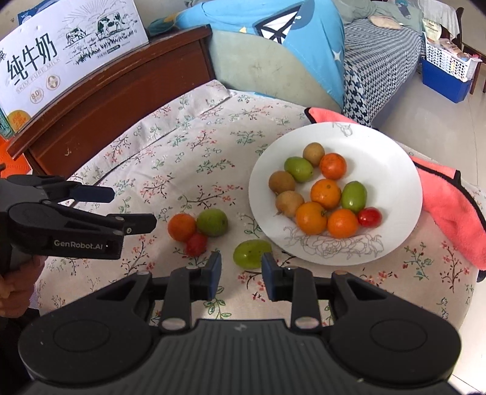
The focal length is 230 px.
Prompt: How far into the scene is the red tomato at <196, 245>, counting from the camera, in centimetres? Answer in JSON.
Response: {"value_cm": 22}

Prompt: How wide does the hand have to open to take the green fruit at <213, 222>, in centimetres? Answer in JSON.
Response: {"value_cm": 3}

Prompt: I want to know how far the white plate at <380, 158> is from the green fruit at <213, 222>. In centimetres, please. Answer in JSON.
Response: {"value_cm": 22}

